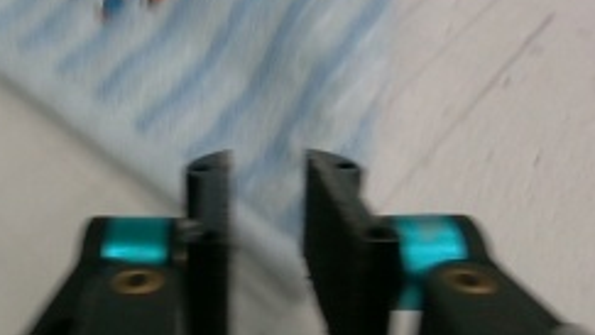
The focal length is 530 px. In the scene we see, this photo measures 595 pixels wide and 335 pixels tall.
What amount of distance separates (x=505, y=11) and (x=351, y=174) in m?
0.150

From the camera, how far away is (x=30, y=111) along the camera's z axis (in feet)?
0.501

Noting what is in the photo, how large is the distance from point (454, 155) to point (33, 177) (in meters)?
0.122

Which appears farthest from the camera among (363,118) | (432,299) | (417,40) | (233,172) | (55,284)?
(417,40)

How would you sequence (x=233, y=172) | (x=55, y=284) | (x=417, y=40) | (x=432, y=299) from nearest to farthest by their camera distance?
(x=432, y=299) → (x=55, y=284) → (x=233, y=172) → (x=417, y=40)

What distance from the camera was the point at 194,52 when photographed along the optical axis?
17.5cm

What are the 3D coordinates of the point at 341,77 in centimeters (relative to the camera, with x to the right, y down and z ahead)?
(1.3, -2.8, 16.7)

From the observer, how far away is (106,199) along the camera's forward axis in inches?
5.42

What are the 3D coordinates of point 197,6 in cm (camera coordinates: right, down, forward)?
(-3.5, -5.6, 18.2)

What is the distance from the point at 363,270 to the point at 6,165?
0.366 ft

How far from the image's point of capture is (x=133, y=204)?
0.138 metres

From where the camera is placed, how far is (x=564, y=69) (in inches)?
7.70

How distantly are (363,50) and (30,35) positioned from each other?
112 mm

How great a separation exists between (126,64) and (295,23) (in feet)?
0.185

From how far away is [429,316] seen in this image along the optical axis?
0.067m

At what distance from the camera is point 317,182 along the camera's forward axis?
9.3cm

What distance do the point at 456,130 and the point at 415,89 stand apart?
0.020m

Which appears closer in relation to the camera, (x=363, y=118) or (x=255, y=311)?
(x=255, y=311)

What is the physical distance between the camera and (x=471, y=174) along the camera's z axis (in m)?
0.161

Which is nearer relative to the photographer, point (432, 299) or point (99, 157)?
point (432, 299)

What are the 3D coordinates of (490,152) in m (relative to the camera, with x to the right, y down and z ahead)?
(0.056, -0.004, 0.168)

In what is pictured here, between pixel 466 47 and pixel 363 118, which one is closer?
pixel 363 118

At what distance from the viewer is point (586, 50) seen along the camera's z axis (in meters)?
0.204
